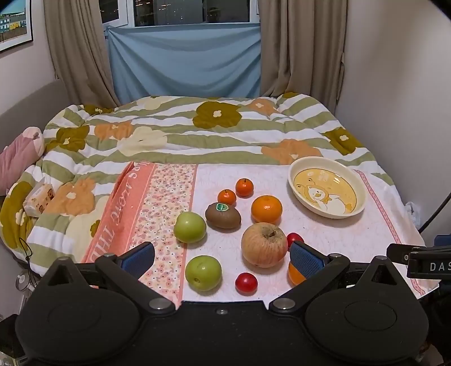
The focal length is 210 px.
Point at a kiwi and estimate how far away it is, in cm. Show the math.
Pixel: (223, 215)
Opposite edges: (205, 211), (241, 220)
Span in the image = sqrt((241 - 205)^2 + (220 - 211)^2) = 37 px
True span ≈ 6.5 cm
Distance = focal length * true span / span in the image = 210 * 6.5 / 37 = 36.9 cm
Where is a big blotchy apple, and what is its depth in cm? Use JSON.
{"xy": [264, 244], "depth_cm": 29.1}
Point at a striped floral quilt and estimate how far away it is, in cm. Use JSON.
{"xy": [197, 127], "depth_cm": 102.9}
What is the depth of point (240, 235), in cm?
37.8
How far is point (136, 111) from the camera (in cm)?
120.9
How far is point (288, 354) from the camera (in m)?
0.040
